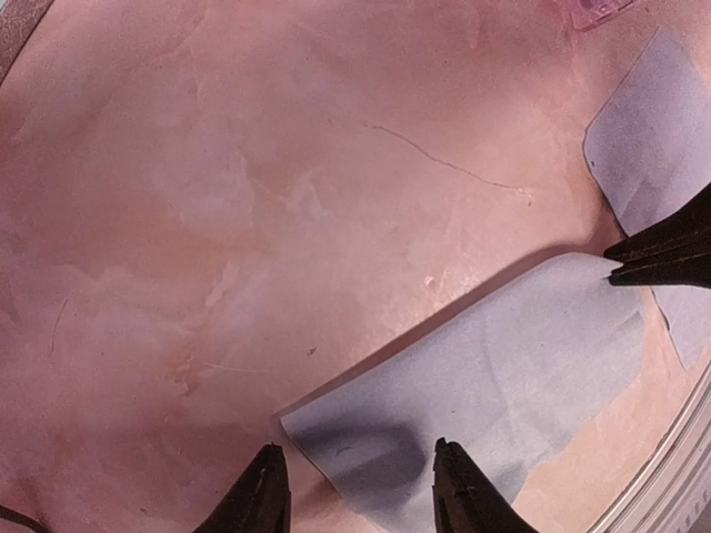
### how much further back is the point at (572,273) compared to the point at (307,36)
22 mm.

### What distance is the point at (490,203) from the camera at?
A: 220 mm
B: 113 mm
B

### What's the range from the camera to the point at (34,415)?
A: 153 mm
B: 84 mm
B

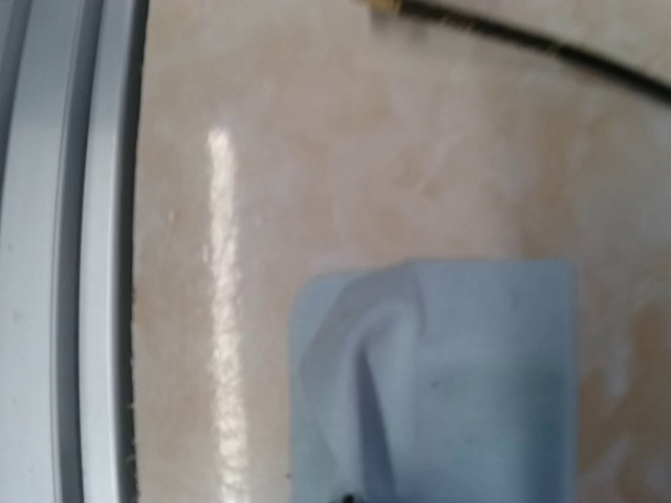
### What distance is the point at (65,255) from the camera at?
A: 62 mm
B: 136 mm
B

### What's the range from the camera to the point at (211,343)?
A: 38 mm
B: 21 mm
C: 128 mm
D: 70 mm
C

